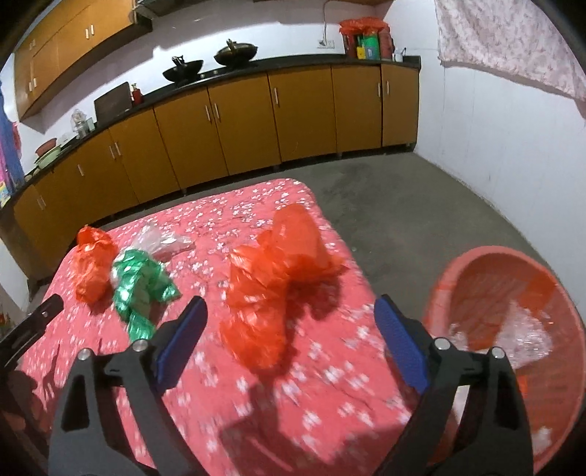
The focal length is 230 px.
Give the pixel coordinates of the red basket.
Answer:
[487,267]

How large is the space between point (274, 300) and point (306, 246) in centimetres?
4.3

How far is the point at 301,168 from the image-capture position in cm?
153.4

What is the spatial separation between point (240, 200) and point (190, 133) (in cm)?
122.4

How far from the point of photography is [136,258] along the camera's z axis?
19.8cm

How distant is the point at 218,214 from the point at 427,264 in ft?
2.674

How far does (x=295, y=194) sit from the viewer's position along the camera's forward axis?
322 mm

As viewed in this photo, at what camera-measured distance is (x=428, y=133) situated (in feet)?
4.453

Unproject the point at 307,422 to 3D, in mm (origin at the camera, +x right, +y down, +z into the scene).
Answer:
(9, 119, 110)

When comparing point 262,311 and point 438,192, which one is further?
point 438,192

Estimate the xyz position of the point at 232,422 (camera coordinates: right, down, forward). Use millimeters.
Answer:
(-41, 125, 111)

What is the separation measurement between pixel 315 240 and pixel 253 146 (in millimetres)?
1397

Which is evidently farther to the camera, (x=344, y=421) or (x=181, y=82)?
(x=181, y=82)

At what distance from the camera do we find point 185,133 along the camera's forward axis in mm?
1212

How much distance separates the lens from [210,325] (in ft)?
0.575

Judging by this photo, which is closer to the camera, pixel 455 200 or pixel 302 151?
pixel 455 200

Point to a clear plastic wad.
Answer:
(161, 239)

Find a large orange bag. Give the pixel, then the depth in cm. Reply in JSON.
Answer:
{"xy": [271, 289], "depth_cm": 14.7}

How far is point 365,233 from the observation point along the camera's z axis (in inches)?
38.25

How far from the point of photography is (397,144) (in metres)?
1.537

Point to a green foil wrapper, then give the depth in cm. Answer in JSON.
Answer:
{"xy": [141, 286], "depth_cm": 18.2}
